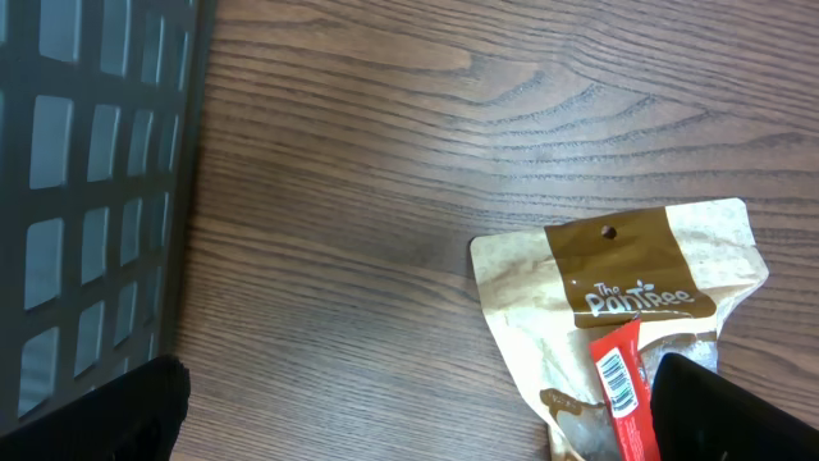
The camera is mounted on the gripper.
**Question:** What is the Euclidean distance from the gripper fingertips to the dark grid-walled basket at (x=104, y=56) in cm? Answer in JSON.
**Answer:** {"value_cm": 14.2}

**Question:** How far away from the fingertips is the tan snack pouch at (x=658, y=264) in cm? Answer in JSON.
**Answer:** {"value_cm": 19.2}

